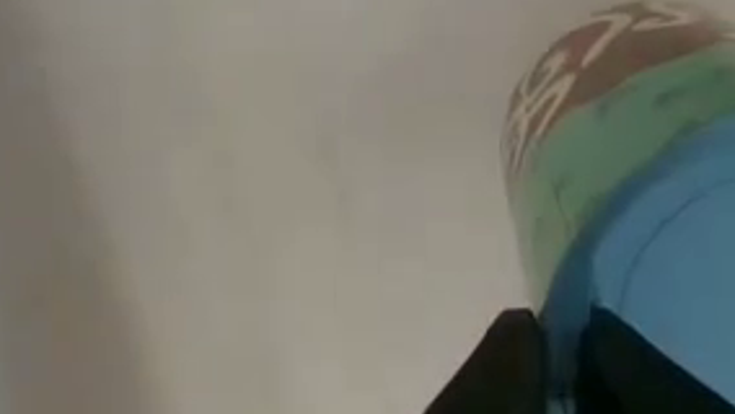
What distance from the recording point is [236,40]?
251 mm

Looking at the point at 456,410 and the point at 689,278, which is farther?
the point at 689,278

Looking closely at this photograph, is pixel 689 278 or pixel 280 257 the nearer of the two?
pixel 689 278

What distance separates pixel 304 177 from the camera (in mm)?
257

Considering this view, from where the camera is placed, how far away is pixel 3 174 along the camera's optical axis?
10.83 inches

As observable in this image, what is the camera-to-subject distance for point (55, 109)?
267 mm

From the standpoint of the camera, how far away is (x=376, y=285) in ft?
0.86

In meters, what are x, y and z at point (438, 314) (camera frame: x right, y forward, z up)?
(0.023, 0.260, -0.033)

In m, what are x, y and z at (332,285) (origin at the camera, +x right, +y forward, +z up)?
(-0.010, 0.264, -0.024)

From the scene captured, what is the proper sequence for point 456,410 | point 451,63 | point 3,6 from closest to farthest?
point 456,410 < point 451,63 < point 3,6

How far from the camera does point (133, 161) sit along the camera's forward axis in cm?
26.6

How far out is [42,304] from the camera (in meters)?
0.28

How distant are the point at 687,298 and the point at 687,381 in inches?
1.57

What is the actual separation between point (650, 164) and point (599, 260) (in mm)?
13

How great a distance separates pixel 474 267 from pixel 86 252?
12.2 centimetres

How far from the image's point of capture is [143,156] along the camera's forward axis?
265 mm

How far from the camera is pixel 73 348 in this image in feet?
0.94

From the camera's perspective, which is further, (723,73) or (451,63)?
(451,63)

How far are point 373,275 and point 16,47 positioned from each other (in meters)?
0.13

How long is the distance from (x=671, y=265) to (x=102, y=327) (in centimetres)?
21.2

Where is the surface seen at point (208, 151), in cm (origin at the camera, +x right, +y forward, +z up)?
(-4.7, 26.1, 1.7)

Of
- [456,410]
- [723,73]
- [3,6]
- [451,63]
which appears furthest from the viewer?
[3,6]
